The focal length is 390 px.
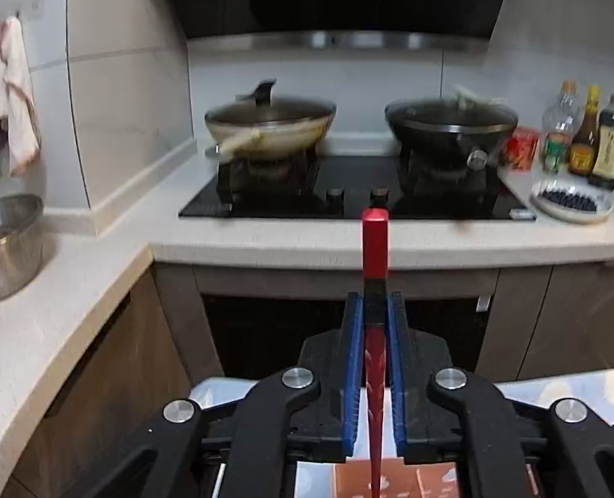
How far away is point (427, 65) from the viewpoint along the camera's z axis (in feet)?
3.366

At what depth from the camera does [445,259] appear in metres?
0.666

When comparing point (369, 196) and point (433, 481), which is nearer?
point (433, 481)

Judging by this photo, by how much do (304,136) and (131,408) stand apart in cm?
67.6

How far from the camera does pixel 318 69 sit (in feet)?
3.540

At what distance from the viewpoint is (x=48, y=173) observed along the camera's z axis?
697 mm

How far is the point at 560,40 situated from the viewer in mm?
906

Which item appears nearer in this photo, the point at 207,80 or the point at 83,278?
the point at 83,278

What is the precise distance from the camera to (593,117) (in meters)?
0.826

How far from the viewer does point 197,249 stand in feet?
2.358

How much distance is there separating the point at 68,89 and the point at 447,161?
831 millimetres

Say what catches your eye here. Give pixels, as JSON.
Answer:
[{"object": "red chopstick", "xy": [376, 247]}]

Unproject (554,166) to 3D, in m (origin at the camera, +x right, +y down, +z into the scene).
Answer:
(0.719, -0.229, 0.953)

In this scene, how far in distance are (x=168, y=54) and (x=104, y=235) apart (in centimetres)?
56.6

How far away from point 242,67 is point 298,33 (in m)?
0.220

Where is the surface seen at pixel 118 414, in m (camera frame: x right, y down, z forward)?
(-0.352, 0.305, 0.605)

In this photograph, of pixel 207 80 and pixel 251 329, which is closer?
pixel 251 329

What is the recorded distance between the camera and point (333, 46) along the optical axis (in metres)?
1.034
